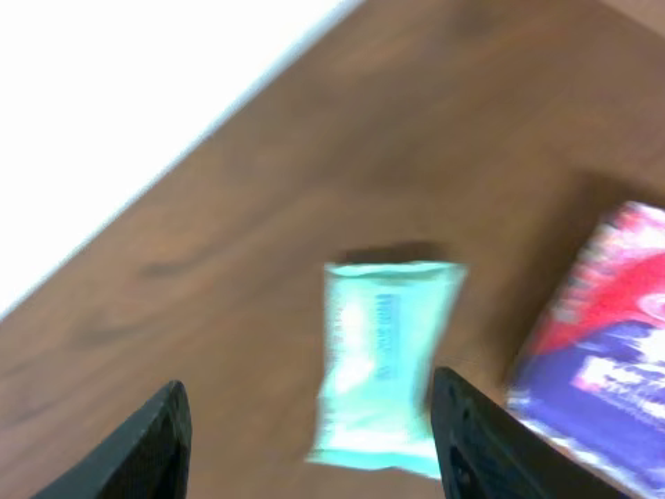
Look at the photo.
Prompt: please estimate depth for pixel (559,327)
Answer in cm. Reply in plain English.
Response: The distance from the camera to pixel (559,327) is 23.3 cm.

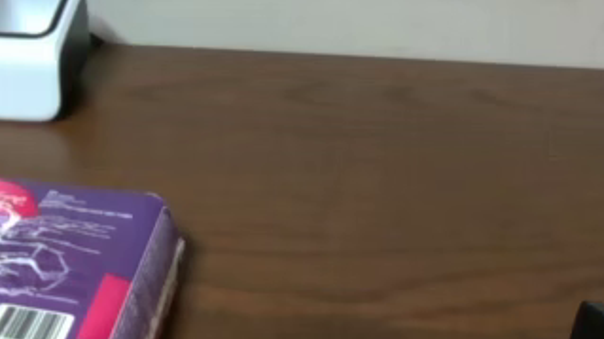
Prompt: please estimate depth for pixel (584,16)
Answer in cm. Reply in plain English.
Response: The distance from the camera to pixel (584,16) is 56.5 cm.

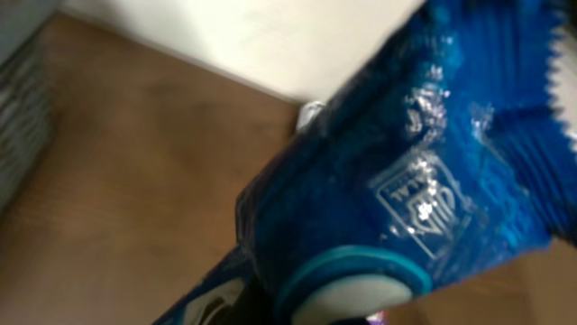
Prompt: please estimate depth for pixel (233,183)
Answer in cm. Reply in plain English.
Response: The distance from the camera to pixel (233,183) is 50.3 cm.

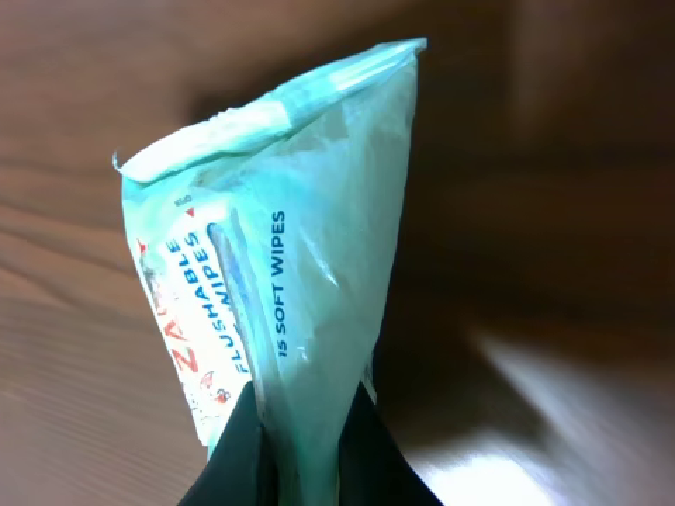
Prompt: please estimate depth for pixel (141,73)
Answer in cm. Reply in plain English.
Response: The distance from the camera to pixel (141,73) is 13.3 cm.

